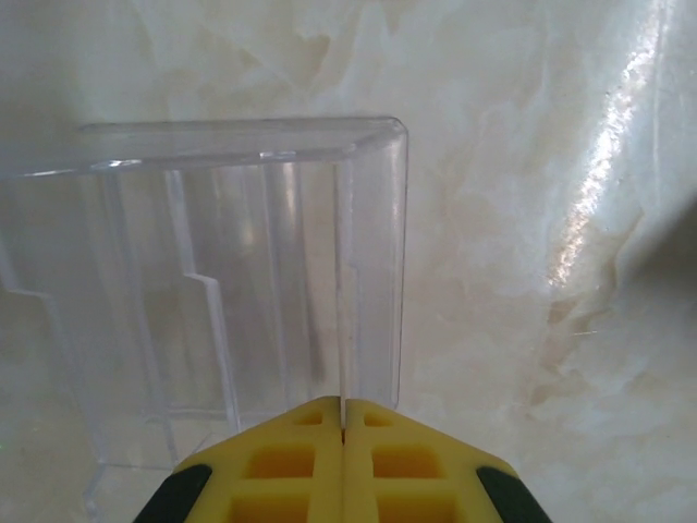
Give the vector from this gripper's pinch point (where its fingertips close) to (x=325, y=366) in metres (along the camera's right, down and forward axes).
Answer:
(-0.007, 0.003, 0.063)

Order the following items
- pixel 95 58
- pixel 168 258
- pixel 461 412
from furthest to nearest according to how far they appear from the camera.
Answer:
pixel 461 412, pixel 168 258, pixel 95 58

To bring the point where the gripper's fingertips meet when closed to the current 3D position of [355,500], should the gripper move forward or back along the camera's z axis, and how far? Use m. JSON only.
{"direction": "back", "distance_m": 0.038}

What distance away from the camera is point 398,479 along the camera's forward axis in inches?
2.37

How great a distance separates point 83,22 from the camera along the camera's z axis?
0.114 m

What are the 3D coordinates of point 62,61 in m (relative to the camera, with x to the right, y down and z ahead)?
(-0.077, -0.057, 0.118)

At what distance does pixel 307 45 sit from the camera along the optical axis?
0.117 meters

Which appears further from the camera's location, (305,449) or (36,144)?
(36,144)

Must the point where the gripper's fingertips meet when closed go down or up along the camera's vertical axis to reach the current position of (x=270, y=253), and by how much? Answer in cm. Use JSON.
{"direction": "up", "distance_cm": 3.8}

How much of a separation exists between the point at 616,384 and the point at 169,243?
17.0 centimetres

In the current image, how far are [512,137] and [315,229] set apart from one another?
0.214ft

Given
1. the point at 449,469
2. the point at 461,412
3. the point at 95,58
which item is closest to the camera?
the point at 449,469

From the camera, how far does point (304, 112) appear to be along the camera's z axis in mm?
123

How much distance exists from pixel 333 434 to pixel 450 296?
0.084 metres

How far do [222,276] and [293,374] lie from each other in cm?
4.5

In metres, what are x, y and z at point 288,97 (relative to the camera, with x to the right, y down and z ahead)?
(-0.015, -0.048, 0.122)

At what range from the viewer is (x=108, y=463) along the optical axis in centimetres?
17.7

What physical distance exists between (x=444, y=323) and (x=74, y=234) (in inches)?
5.00

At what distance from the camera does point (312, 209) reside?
13.4 cm

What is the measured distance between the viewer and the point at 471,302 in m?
0.147

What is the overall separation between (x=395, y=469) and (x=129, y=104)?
4.66 inches

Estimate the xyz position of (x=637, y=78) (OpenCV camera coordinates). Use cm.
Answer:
(8.4, -5.3, 12.0)

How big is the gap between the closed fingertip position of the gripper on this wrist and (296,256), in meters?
0.061

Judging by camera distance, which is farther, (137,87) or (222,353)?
(222,353)

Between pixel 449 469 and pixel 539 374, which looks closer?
pixel 449 469

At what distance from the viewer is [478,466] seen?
0.063 m

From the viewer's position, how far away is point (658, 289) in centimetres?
14.6
